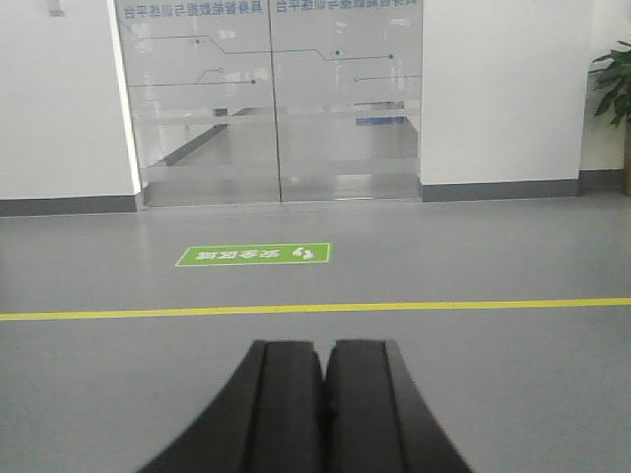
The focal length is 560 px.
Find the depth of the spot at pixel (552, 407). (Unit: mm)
About 1560 millimeters from the camera.
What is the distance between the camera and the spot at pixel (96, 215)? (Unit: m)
The depth is 3.525 meters.
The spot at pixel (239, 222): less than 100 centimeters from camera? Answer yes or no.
no
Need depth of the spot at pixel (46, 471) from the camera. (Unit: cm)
Estimated at 143.2 centimeters.
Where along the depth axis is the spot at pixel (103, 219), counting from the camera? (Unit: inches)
About 134.2 inches from the camera.
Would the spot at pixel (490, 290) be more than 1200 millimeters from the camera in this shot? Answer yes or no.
yes
